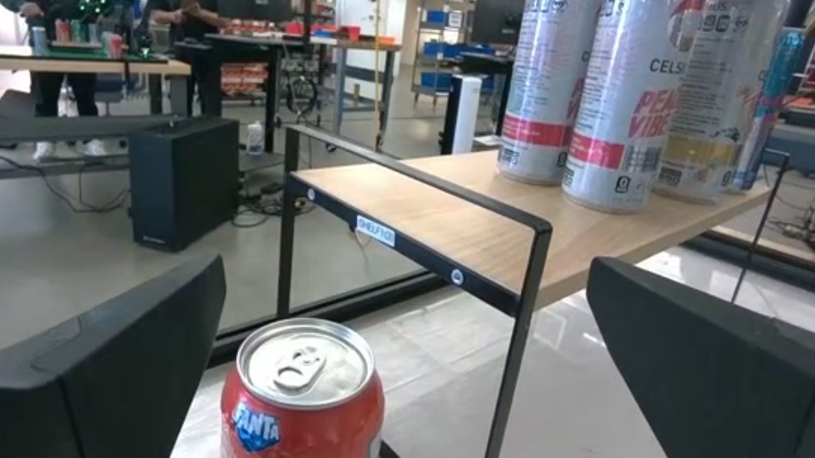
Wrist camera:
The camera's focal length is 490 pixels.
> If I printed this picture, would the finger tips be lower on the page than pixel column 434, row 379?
No.
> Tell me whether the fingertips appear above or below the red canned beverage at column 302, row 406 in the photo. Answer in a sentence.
The fingertips appear above the red canned beverage at column 302, row 406 in the photo.
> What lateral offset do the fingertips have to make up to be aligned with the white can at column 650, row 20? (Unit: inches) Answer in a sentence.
Taken left-right from the claw, the white can at column 650, row 20 is located 6.6 inches to the right.
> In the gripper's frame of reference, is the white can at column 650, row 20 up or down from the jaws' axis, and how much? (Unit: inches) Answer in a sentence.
The gripper's vertical error to the white can at column 650, row 20, expressed in its own frame, is 2.1 inches up.
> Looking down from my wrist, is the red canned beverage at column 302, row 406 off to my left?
yes
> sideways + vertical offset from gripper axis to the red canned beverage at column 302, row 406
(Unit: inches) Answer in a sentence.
To center the red canned beverage at column 302, row 406 on the tool axis, the gripper moves 1.3 inches to the left and 2.9 inches down.
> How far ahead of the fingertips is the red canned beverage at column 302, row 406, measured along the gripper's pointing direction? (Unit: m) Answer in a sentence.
The axial distance from the jaws to the red canned beverage at column 302, row 406 is 0.037 metres.
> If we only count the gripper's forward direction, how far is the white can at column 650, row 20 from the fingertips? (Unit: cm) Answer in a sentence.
For the fingertips to be even with the white can at column 650, row 20, the arm must advance 22.7 centimetres.
